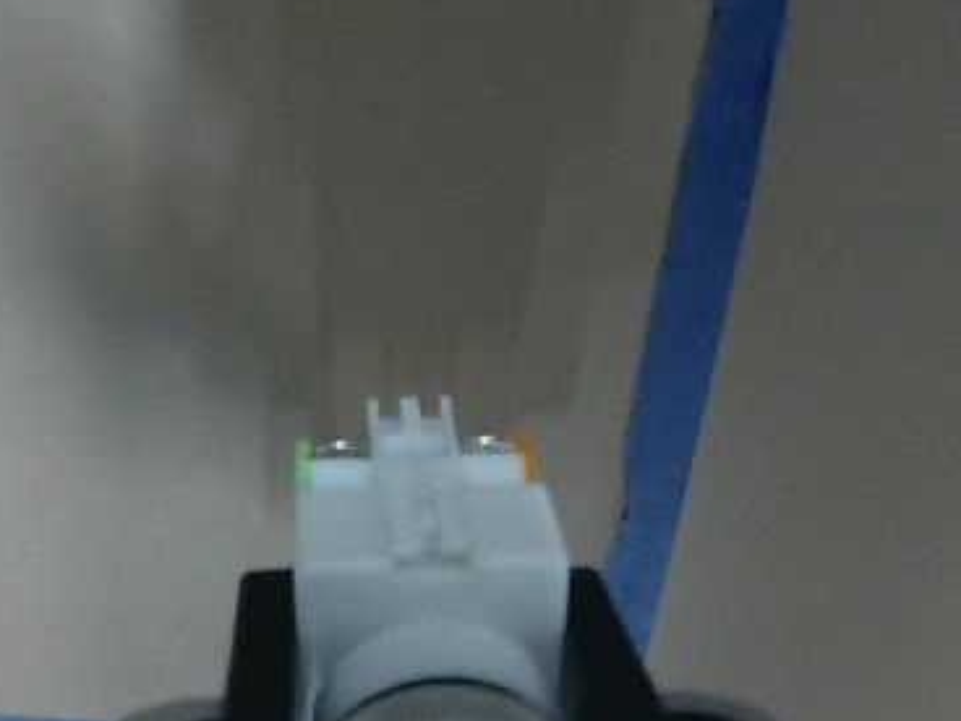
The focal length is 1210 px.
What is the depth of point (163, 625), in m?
0.198
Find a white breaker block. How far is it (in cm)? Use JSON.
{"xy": [434, 570], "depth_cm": 13.2}
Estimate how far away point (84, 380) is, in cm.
18.1
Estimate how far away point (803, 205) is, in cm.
17.0
